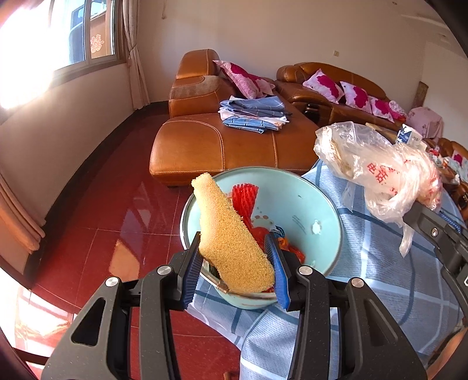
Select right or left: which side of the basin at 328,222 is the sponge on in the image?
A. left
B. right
A.
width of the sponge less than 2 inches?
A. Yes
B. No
A.
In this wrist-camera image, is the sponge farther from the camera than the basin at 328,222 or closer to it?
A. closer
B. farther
A.
